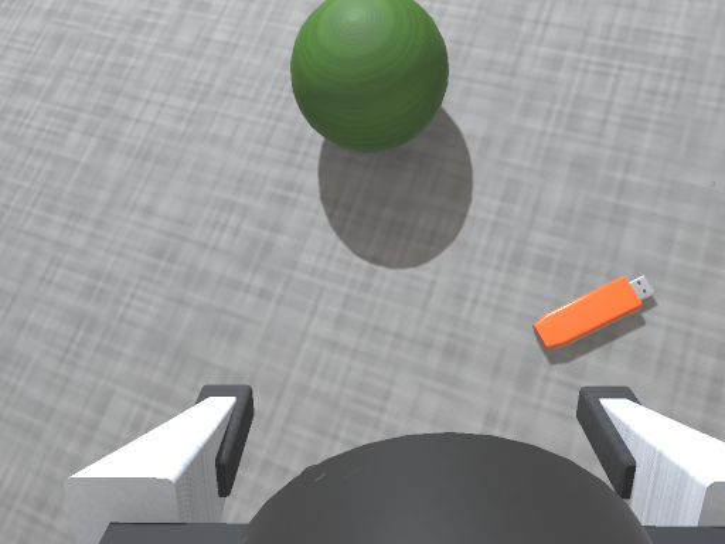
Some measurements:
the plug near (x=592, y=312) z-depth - 23.2 cm
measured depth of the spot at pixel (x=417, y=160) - 27.3 cm
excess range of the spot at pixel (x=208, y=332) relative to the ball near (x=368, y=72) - 4.1 cm
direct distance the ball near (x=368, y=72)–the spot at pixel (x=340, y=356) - 10.8 cm
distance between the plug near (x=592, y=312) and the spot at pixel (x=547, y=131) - 8.2 cm
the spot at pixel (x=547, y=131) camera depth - 26.6 cm
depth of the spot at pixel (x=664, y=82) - 26.3 cm
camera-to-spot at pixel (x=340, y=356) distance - 25.1 cm
